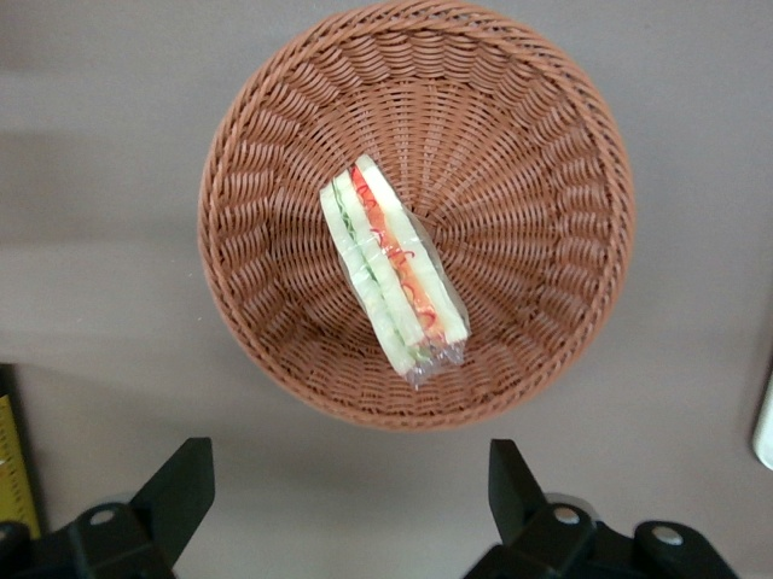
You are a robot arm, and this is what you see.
**Question:** Would shoving the round reddish-brown basket at pixel (542, 157) leftward bring it closer to the middle of the picture?
**Answer:** Yes

**Question:** Want the round reddish-brown basket at pixel (542, 157) closer to the image centre? Push it from which side, left or right?
**Answer:** Right

